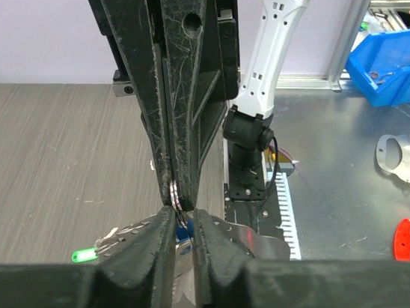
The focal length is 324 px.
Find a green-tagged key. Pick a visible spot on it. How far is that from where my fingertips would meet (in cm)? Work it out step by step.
Where the fingertips would meet: at (182, 211), depth ≈ 14.9 cm
Green-tagged key: at (85, 255), depth ≈ 56.3 cm
Ahead = object depth - fingertip depth = 56.3 - 14.9 = 41.4 cm
Right of the fingertips ≈ -17.6 cm
Down from the fingertips ≈ 12.5 cm
Straight-line distance = sqrt(ahead^2 + right^2 + down^2) = sqrt(41.4^2 + (-17.6)^2 + 12.5^2) = 46.7 cm
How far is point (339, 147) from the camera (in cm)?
70.7
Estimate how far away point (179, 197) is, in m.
0.14
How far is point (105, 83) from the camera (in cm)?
88.6
